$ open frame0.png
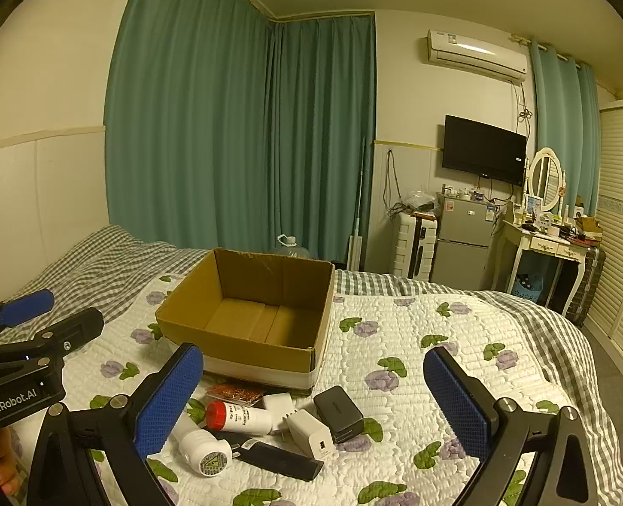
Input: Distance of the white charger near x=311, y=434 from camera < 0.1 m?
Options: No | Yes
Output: No
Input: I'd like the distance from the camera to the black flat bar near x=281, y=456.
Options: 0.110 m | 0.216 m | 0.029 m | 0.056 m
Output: 0.216 m
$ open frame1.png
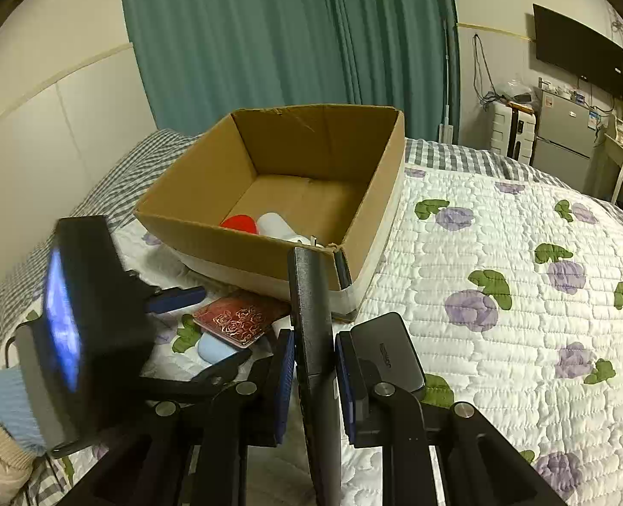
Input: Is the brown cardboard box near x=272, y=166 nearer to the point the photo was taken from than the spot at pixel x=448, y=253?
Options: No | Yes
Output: No
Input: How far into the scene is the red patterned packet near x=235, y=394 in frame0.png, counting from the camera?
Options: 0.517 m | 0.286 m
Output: 0.286 m
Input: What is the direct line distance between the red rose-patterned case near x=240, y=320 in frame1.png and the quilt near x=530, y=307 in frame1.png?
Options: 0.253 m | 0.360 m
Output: 0.253 m
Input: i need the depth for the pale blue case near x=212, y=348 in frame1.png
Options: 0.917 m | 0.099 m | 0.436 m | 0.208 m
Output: 0.208 m
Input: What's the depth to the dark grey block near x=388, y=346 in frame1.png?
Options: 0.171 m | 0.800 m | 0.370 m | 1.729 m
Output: 0.171 m
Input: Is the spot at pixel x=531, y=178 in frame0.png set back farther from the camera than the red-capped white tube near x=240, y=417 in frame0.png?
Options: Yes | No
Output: Yes
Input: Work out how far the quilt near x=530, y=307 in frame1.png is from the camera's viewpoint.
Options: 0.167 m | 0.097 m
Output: 0.167 m
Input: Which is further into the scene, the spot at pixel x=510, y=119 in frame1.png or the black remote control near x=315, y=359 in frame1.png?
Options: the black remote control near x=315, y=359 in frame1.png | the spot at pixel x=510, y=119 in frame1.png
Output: the spot at pixel x=510, y=119 in frame1.png
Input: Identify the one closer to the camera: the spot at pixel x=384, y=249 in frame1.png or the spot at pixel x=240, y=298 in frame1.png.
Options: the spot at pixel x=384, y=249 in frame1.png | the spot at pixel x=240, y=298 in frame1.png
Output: the spot at pixel x=240, y=298 in frame1.png
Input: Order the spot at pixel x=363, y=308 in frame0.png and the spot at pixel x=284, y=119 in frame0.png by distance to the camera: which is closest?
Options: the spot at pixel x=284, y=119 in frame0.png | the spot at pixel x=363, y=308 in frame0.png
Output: the spot at pixel x=363, y=308 in frame0.png
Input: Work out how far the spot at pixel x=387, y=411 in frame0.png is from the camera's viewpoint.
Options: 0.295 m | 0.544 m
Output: 0.295 m
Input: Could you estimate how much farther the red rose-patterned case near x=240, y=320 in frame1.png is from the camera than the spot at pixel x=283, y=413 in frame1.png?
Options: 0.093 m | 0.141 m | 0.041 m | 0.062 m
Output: 0.141 m
